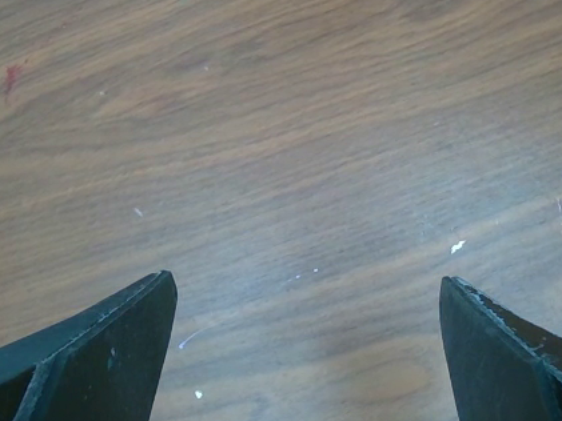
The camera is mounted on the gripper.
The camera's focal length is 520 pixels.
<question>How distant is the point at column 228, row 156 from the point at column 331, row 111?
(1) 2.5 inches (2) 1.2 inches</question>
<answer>(1)</answer>
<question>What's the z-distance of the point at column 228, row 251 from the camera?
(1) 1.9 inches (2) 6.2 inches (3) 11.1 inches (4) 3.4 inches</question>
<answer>(3)</answer>
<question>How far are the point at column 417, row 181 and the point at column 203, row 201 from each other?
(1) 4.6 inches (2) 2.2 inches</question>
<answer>(1)</answer>
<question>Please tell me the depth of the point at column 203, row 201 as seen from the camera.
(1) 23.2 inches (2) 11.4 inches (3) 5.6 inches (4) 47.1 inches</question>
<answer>(2)</answer>
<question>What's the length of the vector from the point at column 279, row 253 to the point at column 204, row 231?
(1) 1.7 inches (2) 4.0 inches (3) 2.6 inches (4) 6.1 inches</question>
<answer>(1)</answer>
